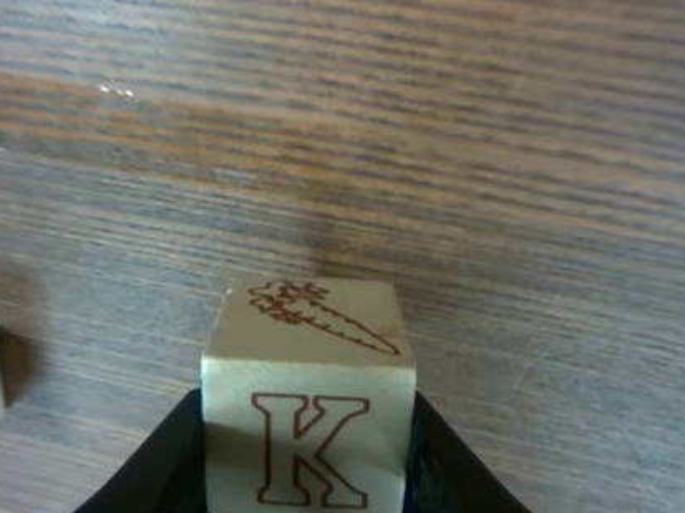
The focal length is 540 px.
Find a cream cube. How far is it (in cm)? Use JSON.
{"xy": [306, 361], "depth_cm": 8.0}
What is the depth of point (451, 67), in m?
0.101
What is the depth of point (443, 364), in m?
0.124
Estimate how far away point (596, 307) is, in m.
0.113
